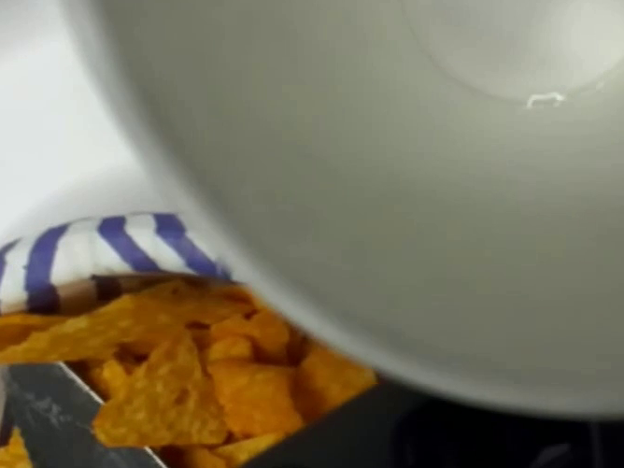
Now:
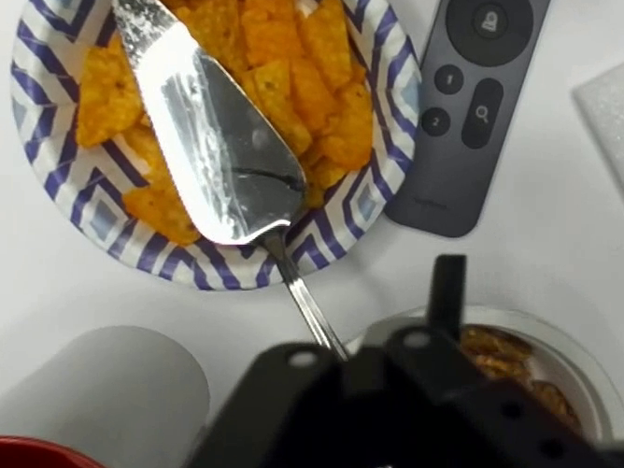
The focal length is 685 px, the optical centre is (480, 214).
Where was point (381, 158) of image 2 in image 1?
out of view
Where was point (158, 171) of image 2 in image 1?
out of view
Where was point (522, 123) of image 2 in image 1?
out of view
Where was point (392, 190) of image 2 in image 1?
out of view
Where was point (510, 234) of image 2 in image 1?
out of view
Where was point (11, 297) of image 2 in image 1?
out of view
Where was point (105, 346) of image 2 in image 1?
out of view
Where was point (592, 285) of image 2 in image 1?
out of view
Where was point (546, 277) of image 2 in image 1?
out of view
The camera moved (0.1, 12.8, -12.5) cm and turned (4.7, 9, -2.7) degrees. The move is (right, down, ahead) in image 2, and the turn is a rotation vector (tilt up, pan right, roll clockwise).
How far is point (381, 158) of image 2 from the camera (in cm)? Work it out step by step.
In image 1: out of view, so can't triangulate
Estimated depth ≈ 28.7 cm
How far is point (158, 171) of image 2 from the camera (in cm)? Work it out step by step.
In image 1: out of view, so can't triangulate
Estimated depth ≈ 28.5 cm
